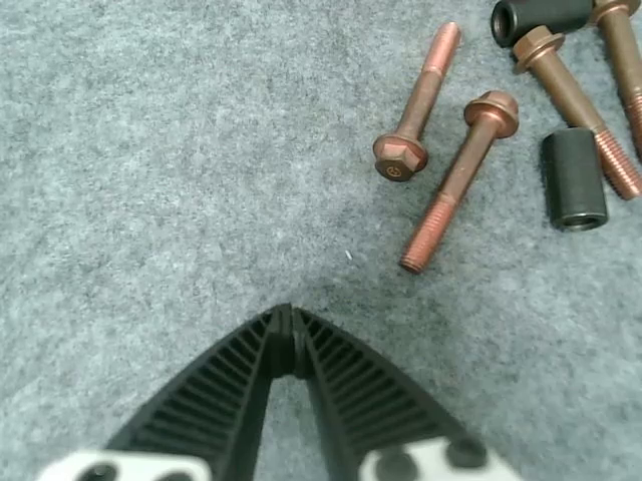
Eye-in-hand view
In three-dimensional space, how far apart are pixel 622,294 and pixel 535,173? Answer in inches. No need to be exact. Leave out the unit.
2

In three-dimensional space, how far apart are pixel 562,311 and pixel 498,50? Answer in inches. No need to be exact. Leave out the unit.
3

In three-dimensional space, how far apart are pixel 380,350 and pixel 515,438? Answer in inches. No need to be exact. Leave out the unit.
2

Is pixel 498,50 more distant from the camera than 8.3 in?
no

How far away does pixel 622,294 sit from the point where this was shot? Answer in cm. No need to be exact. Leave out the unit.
15

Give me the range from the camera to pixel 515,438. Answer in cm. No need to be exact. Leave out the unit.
14

